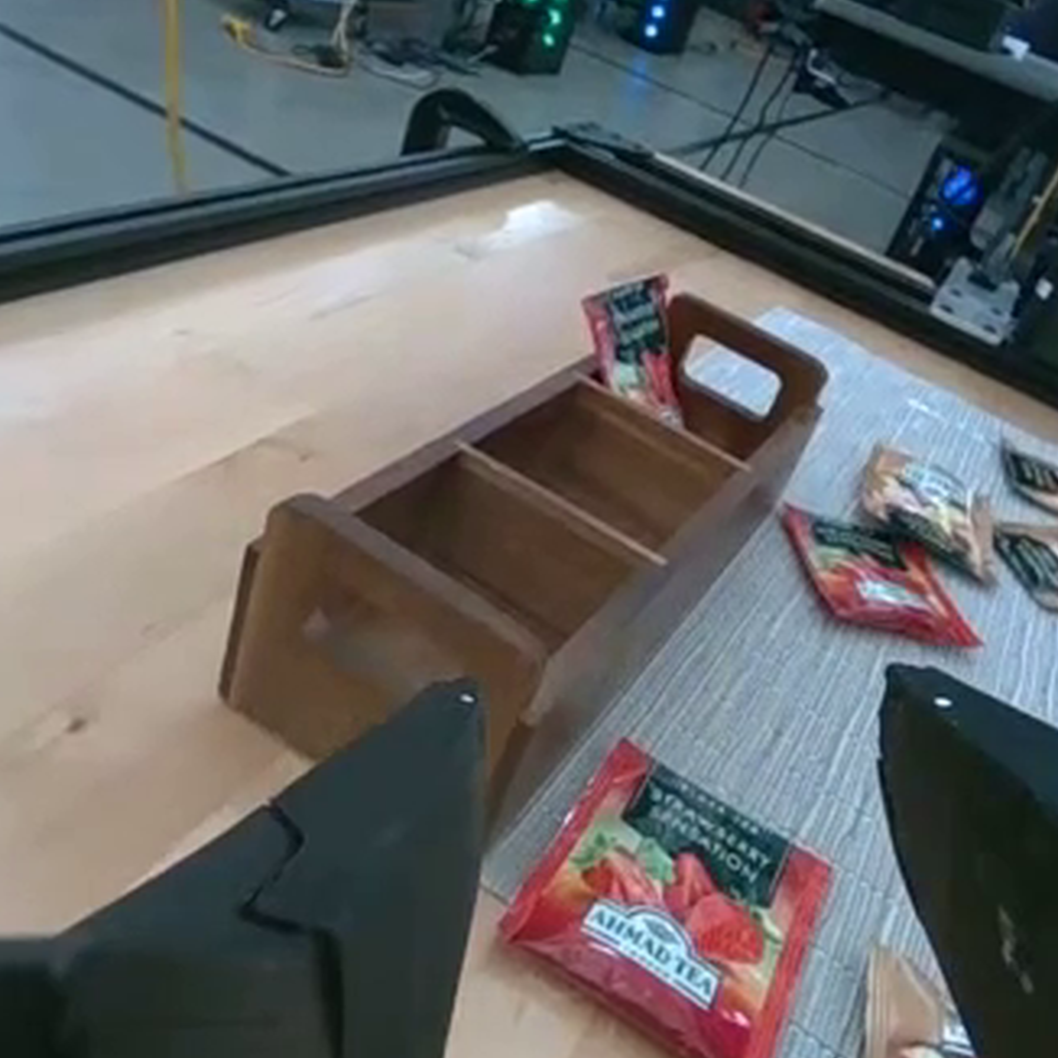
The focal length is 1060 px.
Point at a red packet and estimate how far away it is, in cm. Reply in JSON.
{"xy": [663, 887], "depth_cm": 25.0}
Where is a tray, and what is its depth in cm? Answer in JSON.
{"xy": [501, 537], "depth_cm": 30.1}
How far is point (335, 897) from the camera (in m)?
0.06
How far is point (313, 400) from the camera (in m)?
0.39
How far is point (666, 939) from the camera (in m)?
0.24
